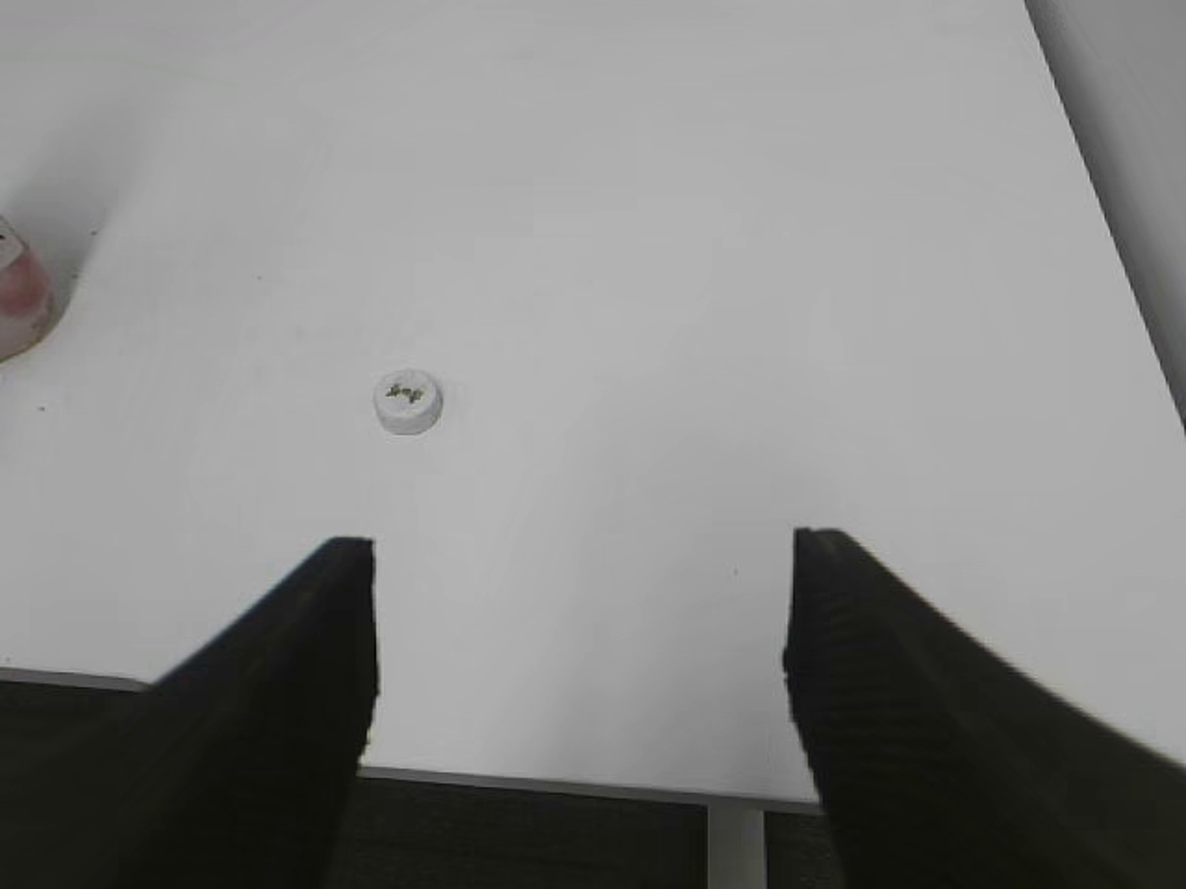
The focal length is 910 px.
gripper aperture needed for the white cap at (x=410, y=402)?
2.8 centimeters
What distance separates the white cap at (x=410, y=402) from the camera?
40.7 centimeters
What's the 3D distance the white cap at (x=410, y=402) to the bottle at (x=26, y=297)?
18.7 centimeters
